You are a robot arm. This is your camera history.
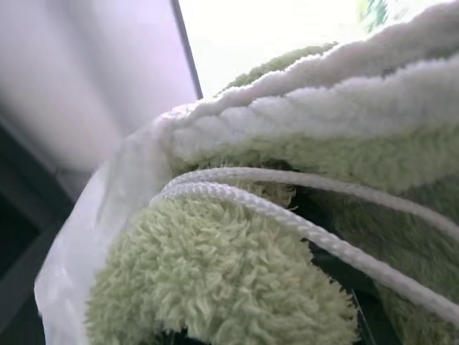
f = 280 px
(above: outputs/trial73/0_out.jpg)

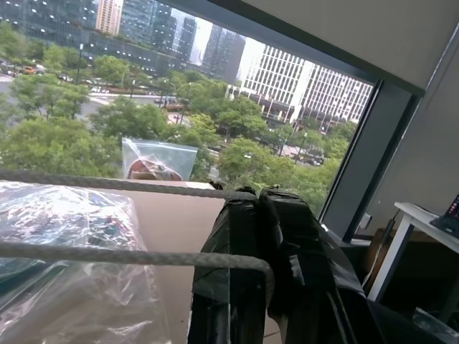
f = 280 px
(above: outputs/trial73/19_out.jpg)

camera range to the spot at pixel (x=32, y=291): 213mm
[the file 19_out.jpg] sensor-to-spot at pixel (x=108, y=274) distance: 249mm
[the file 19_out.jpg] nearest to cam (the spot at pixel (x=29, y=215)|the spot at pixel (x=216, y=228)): The spot at pixel (x=216, y=228)
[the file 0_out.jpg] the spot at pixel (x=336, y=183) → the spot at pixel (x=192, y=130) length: 40mm
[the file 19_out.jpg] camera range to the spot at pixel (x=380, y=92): 1005mm
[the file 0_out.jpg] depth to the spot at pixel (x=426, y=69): 65mm
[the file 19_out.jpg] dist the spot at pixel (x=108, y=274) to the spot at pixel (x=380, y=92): 1069mm
